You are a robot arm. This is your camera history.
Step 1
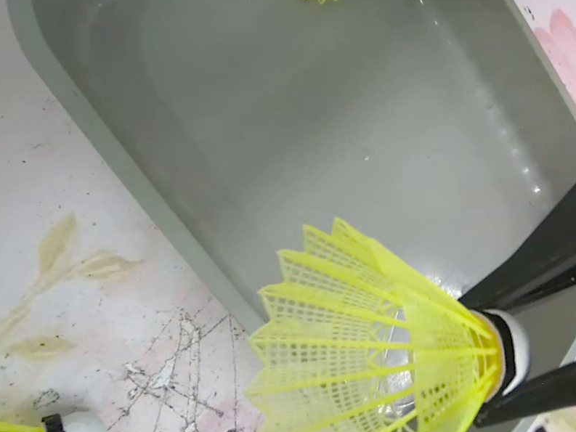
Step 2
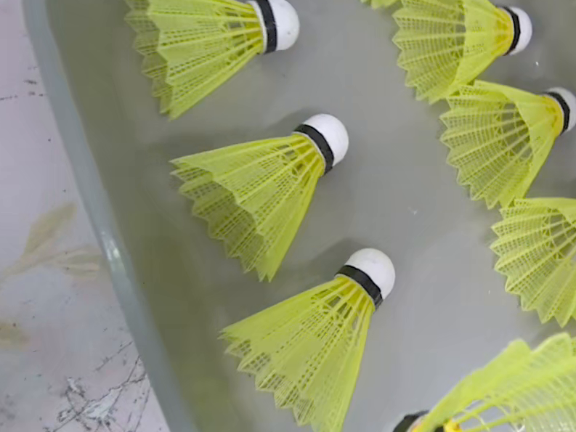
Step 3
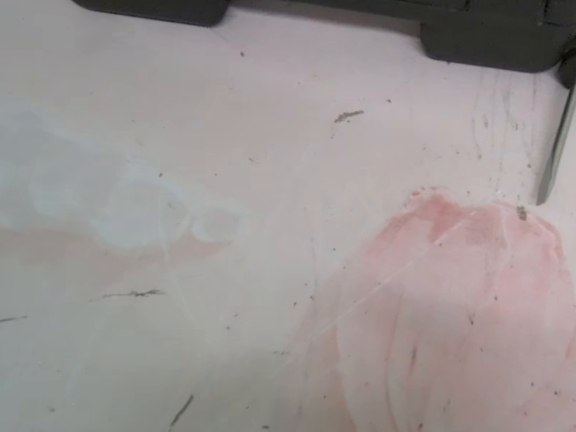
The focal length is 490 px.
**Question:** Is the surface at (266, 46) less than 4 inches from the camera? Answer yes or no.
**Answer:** no

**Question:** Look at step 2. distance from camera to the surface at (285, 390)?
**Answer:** ~8.0 inches

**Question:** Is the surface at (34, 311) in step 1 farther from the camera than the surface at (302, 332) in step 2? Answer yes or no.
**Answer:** yes

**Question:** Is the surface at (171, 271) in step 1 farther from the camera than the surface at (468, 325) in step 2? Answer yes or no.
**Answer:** yes

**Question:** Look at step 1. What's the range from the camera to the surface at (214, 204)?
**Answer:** ~11.9 inches

